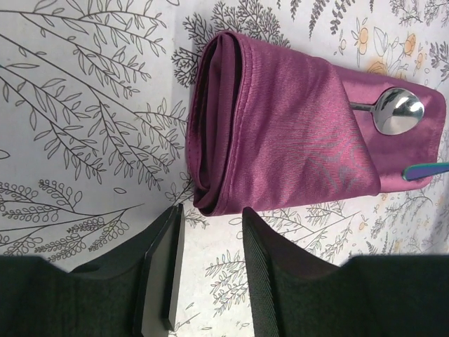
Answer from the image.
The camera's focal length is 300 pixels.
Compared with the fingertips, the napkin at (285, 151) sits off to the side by 4cm right.
